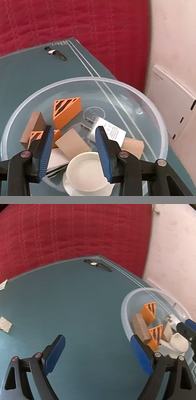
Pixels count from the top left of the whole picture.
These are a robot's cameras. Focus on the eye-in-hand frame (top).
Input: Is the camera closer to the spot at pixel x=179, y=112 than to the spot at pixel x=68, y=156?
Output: No
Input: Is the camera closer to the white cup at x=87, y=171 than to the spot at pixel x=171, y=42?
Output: Yes
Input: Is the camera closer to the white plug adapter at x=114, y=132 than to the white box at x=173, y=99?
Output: Yes
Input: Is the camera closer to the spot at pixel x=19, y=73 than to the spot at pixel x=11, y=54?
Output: Yes
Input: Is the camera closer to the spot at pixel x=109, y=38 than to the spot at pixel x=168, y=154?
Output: No
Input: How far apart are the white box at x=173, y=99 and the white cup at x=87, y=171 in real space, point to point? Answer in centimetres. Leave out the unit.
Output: 75.4
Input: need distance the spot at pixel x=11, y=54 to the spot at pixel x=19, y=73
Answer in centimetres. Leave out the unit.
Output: 25.8
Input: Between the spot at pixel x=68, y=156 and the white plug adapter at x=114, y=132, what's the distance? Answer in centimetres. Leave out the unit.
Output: 6.7
